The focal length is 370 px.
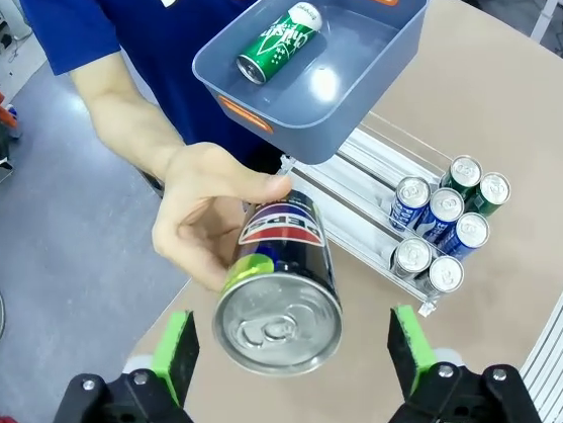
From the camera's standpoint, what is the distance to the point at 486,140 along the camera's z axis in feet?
2.147

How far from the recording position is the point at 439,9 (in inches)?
30.88

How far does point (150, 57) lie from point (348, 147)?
0.402 meters

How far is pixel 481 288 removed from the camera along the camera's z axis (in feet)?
1.880

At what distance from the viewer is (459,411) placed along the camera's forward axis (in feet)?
0.280

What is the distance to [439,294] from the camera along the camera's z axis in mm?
533

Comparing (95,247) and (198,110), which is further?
(95,247)

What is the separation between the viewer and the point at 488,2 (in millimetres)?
1848

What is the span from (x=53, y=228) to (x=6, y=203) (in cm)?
56.2

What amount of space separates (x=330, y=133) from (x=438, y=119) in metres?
0.425

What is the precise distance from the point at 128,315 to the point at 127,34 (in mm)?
1437

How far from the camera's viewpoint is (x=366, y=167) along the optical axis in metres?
0.676

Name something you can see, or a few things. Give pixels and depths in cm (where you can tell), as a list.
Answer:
- blue-grey bin [358, 41]: 48.0 cm
- black can [277, 261]

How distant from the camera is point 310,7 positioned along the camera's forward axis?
0.455 metres

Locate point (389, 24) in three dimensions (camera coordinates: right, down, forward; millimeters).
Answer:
(159, -277, 475)

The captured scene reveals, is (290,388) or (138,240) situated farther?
(138,240)

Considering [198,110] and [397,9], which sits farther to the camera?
[198,110]

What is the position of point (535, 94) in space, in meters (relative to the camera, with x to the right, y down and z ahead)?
(0.585, -0.267, 0.666)
